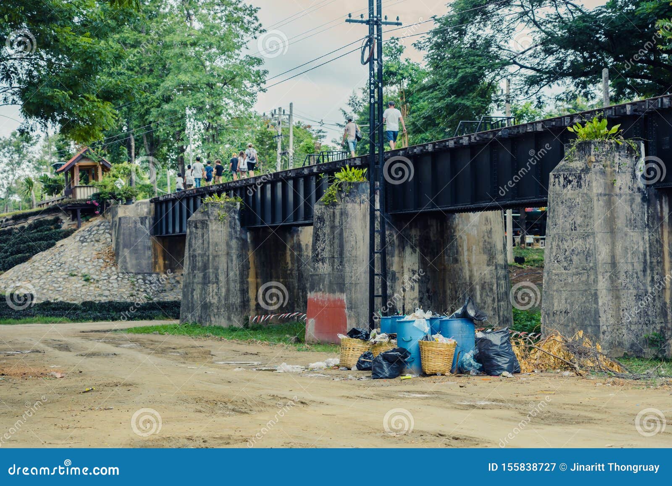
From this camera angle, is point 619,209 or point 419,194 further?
point 419,194

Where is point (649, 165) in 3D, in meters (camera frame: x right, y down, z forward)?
(8.04, -1.98, 18.94)

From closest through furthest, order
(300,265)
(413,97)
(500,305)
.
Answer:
(500,305) < (300,265) < (413,97)

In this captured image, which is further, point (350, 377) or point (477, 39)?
point (477, 39)

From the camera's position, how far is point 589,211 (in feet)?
60.9

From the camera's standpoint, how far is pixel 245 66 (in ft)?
193

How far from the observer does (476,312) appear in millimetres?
16453

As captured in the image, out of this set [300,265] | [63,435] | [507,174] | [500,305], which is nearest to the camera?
[63,435]

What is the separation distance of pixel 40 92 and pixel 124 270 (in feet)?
95.5

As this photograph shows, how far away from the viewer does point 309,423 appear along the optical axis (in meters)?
10.9

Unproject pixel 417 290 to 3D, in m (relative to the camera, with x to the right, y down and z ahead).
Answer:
(3.00, 1.75, 27.22)

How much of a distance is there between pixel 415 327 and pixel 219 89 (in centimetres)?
4427

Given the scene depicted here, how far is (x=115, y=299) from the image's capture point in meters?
44.3

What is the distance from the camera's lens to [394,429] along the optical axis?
33.6 ft

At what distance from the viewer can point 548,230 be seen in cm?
1920

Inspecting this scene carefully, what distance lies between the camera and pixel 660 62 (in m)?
37.1

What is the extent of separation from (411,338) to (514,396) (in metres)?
3.53

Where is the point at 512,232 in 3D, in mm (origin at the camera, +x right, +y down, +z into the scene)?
(10829, -620, 45344)

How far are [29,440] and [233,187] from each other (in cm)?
2787

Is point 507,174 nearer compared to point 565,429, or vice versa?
point 565,429

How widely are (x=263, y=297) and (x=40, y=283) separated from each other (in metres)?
16.2

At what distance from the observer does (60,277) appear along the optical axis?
1784 inches

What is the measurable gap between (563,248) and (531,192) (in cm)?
334
